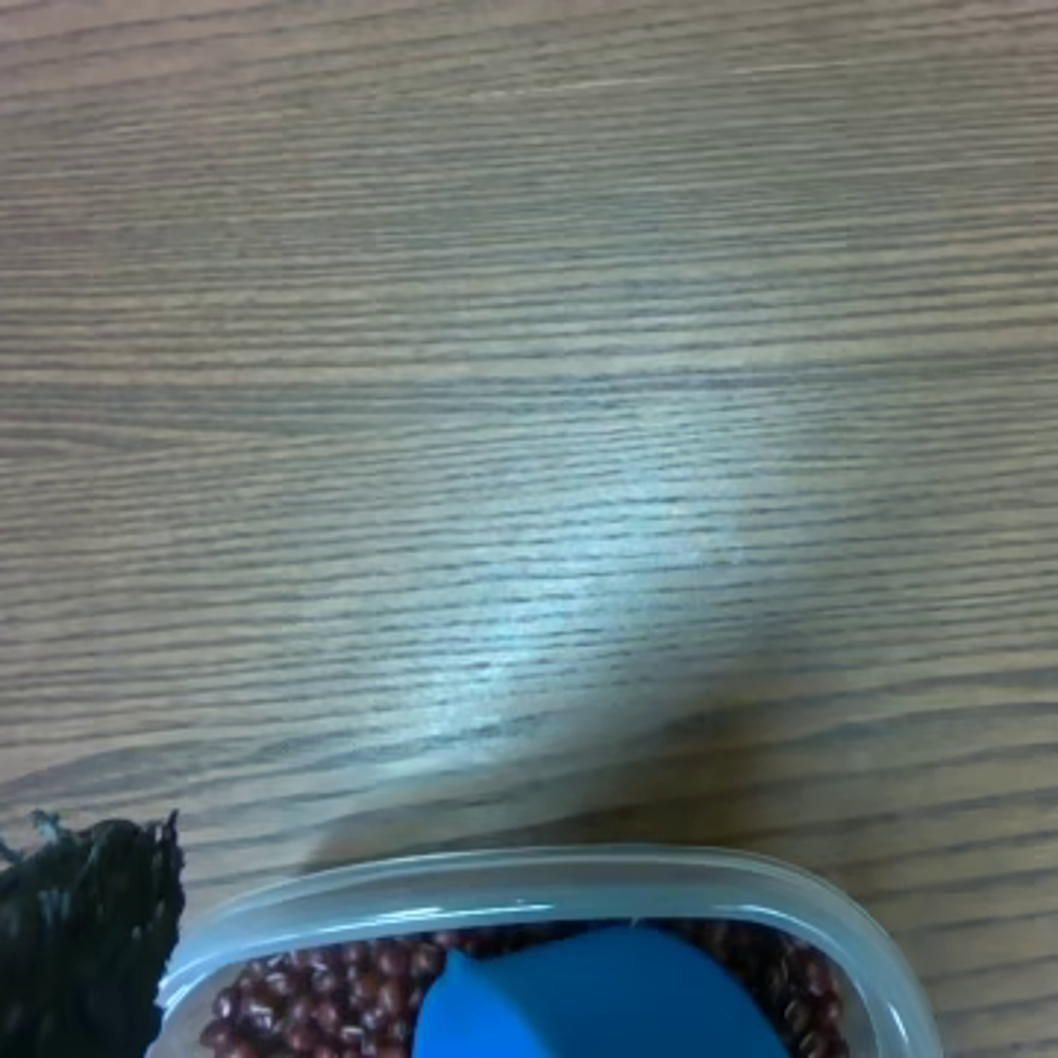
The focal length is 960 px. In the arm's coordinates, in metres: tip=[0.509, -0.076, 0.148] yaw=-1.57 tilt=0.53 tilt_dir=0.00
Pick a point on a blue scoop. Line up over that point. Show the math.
Blue scoop: at (615, 994)
Going straight down, the gripper lands at: (650, 718)
Gap right in the image ≈ -0.005 m
Gap up in the image ≈ -0.041 m
Image right, in the arm's axes = (cos(yaw), sin(yaw)) = (cos(-1.57), sin(-1.57)) = (0.001, -1.000)
Image up, in the arm's axes = (-sin(yaw), cos(yaw)) = (1.000, 0.001)
Move = gap right × image right + gap up × image up = -0.005 × (0.001, -1.000) + (-0.041) × (1.000, 0.001) = (-0.041, 0.005) m
New position = tip + move = (0.509, -0.076) + (-0.041, 0.005) = (0.468, -0.071) m
Length of the move = √((-0.041)² + 0.005²) = 0.041 m
Already lined up (within 0.02 m)? 0.041 ≥ 0.02, so no
